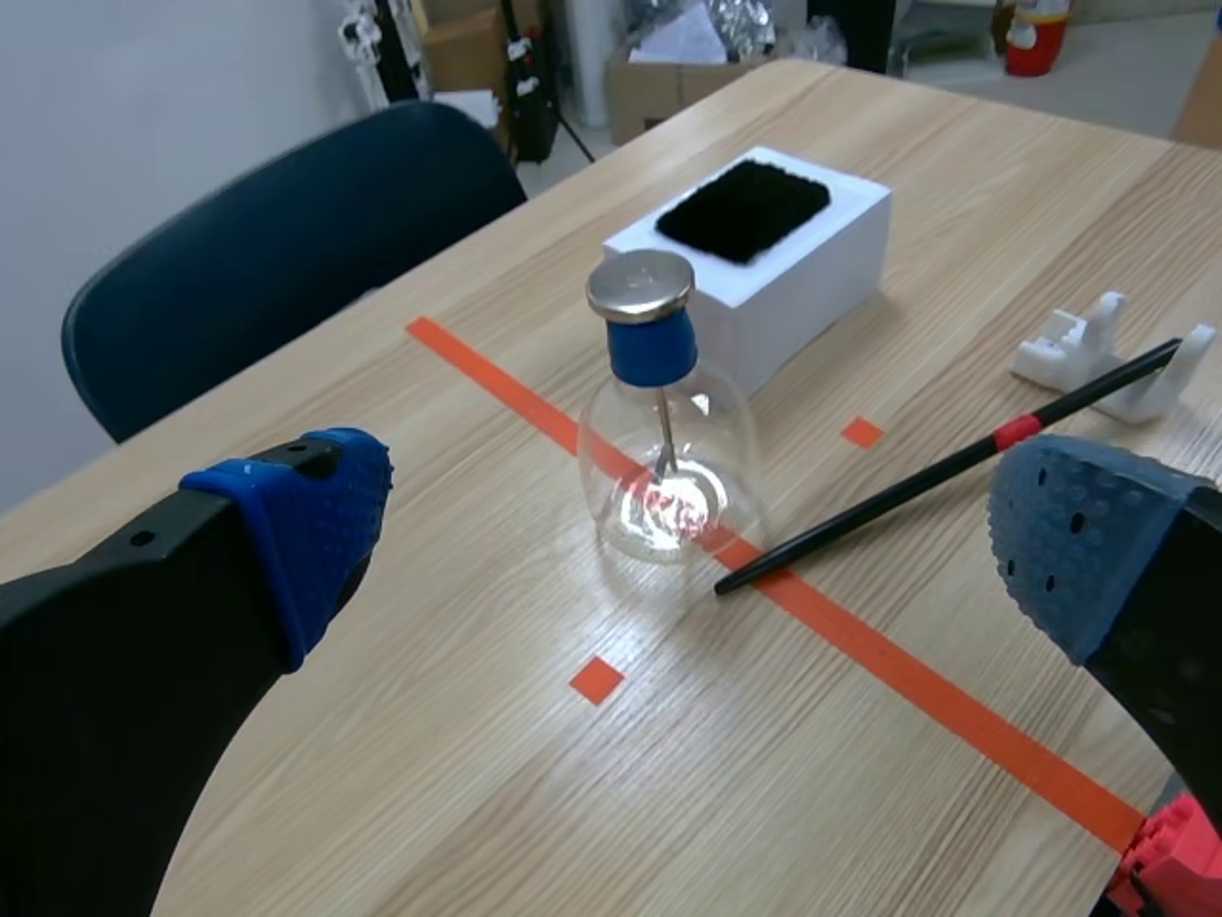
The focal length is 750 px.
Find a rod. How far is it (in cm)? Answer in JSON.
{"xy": [898, 495], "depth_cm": 39.9}
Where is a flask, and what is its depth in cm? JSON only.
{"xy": [659, 476], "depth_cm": 36.2}
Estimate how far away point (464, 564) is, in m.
0.429
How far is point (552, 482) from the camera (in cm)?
46.1
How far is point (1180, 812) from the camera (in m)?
0.274
